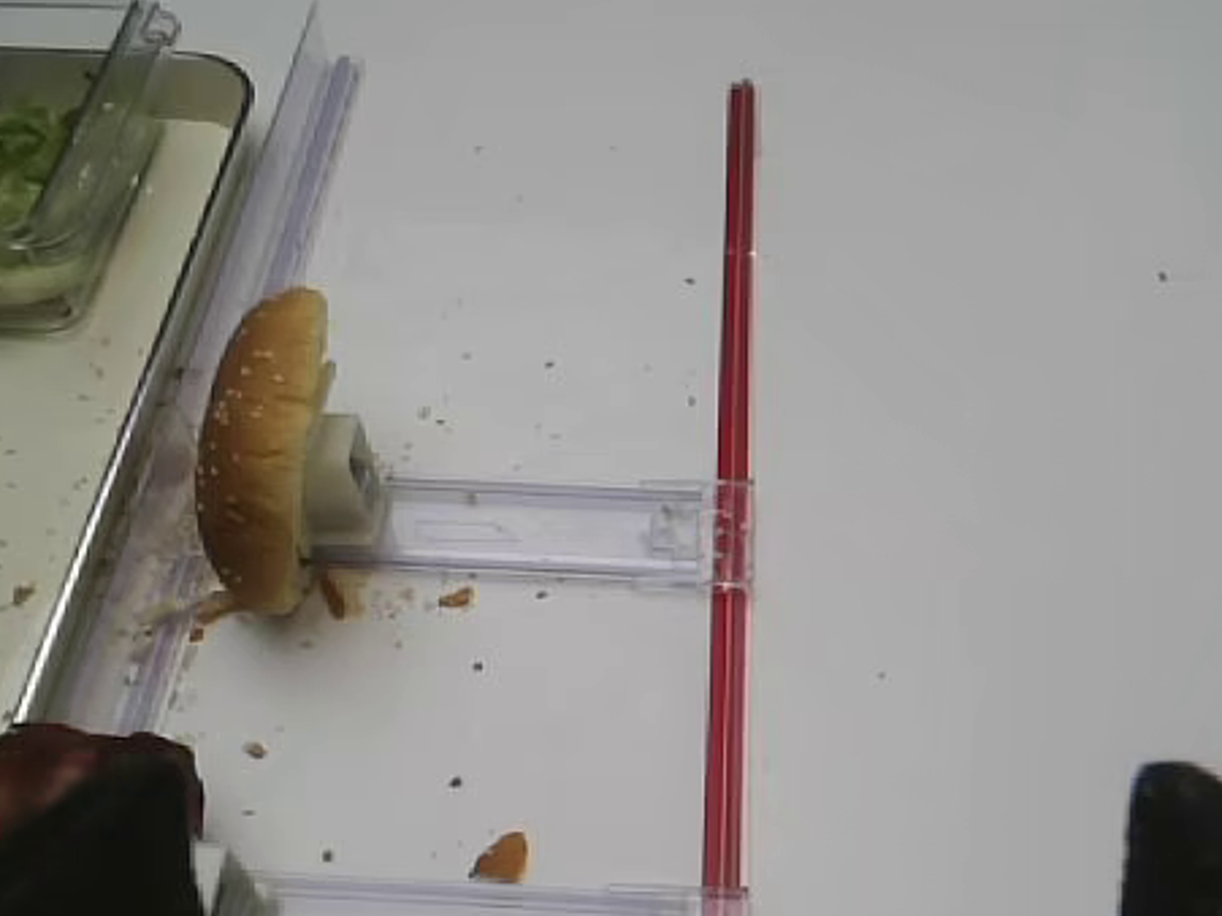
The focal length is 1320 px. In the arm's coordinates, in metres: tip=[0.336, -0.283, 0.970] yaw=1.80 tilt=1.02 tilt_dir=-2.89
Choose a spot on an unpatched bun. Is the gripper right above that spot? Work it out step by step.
Unpatched bun: pixel (261, 453)
Spot straight below the gripper: below the picture
Error right in the picture ≈ -0.105 m
Error up in the picture ≈ 0.165 m
Picture right, in the arm's axes = (cos(yaw), sin(yaw)) = (cos(1.80), sin(1.80)) = (-0.227, 0.974)
Picture up, in the arm's axes = (-sin(yaw), cos(yaw)) = (-0.974, -0.227)
Move = error right · picture right + error up · picture up = -0.105 · (-0.227, 0.974) + 0.165 · (-0.974, -0.227) = (-0.137, -0.140) m
Goal = tip + move = (0.336, -0.283) + (-0.137, -0.140) = (0.199, -0.423) m
Length of the move = √((-0.137)² + (-0.140)²) = 0.196 m
Lined up (within 0.02 m)? 0.196 ≥ 0.02, so no
